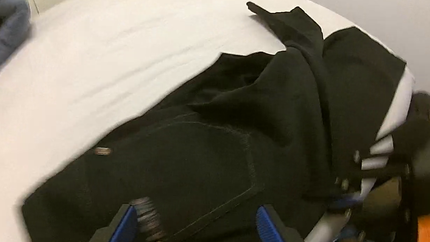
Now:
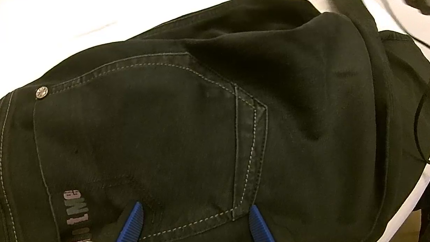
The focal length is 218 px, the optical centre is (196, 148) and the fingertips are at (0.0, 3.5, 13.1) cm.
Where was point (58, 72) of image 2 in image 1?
[111, 137]
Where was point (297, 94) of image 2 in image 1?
[268, 119]
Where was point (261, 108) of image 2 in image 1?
[246, 135]
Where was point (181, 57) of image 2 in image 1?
[192, 116]
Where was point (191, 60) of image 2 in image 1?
[198, 116]
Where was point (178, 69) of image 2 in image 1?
[192, 123]
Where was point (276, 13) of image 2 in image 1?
[241, 68]
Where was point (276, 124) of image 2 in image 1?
[258, 143]
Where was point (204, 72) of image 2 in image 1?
[207, 122]
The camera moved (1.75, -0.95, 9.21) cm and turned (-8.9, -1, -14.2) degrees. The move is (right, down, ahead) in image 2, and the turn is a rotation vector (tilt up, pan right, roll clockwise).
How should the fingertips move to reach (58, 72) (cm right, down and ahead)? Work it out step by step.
In image 1: (111, 137)
Lens distortion: too large to triangulate
Depth by eye ≈ 14.2 cm
Right of the camera ≈ -11.1 cm
Down from the camera ≈ -6.1 cm
Offset = (right, down, depth) − fingertips = (-11.1, -6.1, 14.2) − (0.0, 3.5, 13.1) = (-11.1, -9.6, 1.1) cm
Between the fingers? no
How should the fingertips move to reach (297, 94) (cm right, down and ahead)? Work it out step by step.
In image 1: (268, 119)
Lens distortion: too large to triangulate
Depth by eye ≈ 13.6 cm
Right of the camera ≈ 7.0 cm
Down from the camera ≈ -3.7 cm
Offset = (right, down, depth) − fingertips = (7.0, -3.7, 13.6) − (0.0, 3.5, 13.1) = (7.0, -7.2, 0.5) cm
Between the fingers? no
